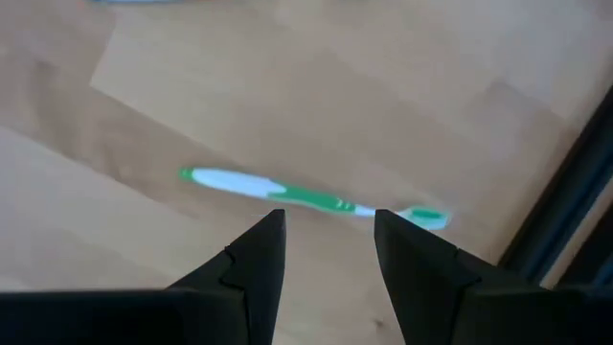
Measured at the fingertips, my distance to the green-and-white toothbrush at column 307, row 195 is 0.106m.
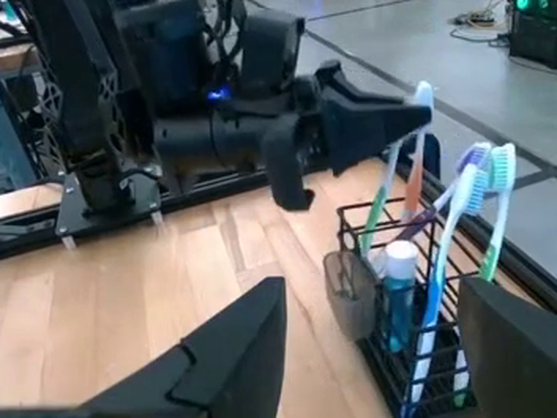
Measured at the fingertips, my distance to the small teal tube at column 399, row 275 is 0.245m.
